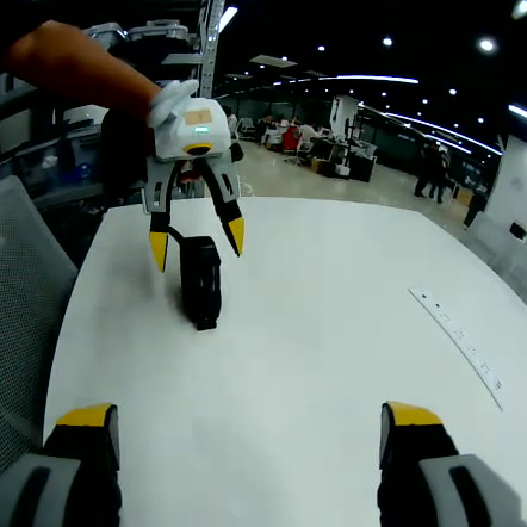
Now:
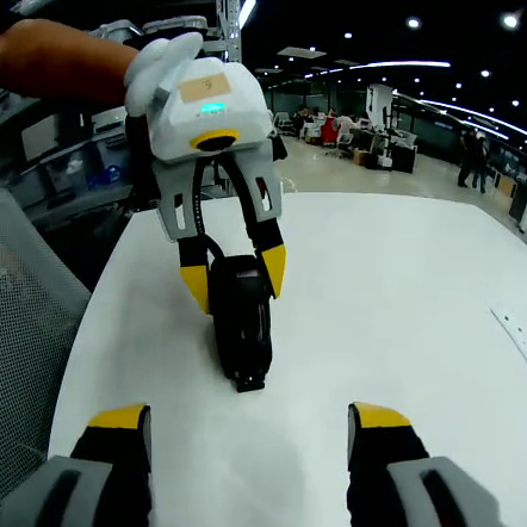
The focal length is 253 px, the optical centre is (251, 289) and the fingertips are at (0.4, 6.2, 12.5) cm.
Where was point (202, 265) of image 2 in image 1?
[166, 233]
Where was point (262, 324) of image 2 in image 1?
[215, 282]
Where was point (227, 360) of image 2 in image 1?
[189, 305]
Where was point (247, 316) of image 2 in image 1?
[205, 273]
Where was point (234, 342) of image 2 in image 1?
[194, 291]
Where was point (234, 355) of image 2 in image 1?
[194, 301]
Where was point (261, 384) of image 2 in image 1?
[214, 324]
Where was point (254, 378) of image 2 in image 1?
[209, 319]
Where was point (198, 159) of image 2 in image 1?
[178, 161]
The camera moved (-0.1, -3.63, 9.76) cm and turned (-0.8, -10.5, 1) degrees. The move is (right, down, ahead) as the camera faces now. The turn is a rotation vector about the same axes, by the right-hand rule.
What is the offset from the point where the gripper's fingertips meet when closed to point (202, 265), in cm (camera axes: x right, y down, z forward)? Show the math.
Match in image 1: (166, 233)
Lens distortion: too large to triangulate
Estimated depth ≈ 19.3 cm
Right of the camera = (x - centre x) × depth / focal length = (202 - 251) × 19.3 / 253 = -3.7 cm
Down from the camera = (y - centre y) × depth / focal length = (265 - 289) × 19.3 / 253 = -1.8 cm
From the fingertips = (right, down, depth) - fingertips = (-3.7, -1.8, 19.3) - (0.4, 6.2, 12.5) = (-4.1, -8.0, 6.8) cm
Between the fingers? no
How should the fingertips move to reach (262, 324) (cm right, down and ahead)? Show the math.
Match in image 1: (215, 282)
Lens distortion: small
With the camera's turn undone = (215, 282) rotated by (0.8, 10.5, -1) degrees = (261, 279)
Parallax in y = 279 - 324 = -45 px
Pixels from centre = 279 - 289 = -10 px
Depth = (focal length × move down - pixels from centre × move ahead) / parallax = (253 × (-3.63) - (-10) × 9.76) / (-45) = (-918.39 - (-97.6)) / (-45) = -820.79 / (-45) = 18.2 cm
Right of the camera = (x - centre x) × depth / focal length = (262 - 251) × 18.2 / 253 = 0.8 cm
Down from the camera = (y - centre y) × depth / focal length = (324 - 289) × 18.2 / 253 = 2.5 cm
From the fingertips = (right, down, depth) - fingertips = (0.8, 2.5, 18.2) - (0.4, 6.2, 12.5) = (0.4, -3.7, 5.7) cm
Between the fingers? no
